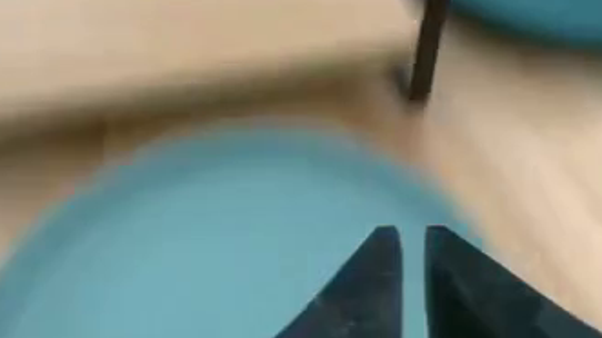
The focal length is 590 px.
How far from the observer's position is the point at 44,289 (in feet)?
0.741

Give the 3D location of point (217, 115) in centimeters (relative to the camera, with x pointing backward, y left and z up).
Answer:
(-28.5, 3.9, 2.5)

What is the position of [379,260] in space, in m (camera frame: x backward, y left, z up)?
(-0.090, -0.012, -0.014)

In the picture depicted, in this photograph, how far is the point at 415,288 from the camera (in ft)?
0.735

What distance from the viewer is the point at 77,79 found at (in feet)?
0.793

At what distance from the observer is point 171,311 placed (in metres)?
0.220

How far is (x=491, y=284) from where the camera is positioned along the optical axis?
0.079 m

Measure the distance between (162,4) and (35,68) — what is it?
61 millimetres

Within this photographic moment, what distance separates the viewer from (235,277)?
0.229 metres

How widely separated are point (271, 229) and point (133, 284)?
0.055m

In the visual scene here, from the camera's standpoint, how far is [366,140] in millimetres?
274

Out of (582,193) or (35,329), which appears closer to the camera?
(35,329)

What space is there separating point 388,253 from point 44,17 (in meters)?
0.226

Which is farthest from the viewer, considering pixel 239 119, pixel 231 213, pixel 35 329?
pixel 239 119

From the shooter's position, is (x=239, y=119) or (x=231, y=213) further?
(x=239, y=119)

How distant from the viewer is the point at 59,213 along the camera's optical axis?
9.69 inches

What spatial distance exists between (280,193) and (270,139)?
0.032 metres

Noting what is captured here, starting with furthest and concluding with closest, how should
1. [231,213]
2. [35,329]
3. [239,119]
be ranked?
[239,119]
[231,213]
[35,329]

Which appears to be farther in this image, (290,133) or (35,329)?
(290,133)

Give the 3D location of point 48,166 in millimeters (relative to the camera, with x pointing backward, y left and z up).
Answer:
(-265, 107, 1)

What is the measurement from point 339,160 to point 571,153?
0.361ft

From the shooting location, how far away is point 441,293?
0.091m

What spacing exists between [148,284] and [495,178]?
15.1 centimetres
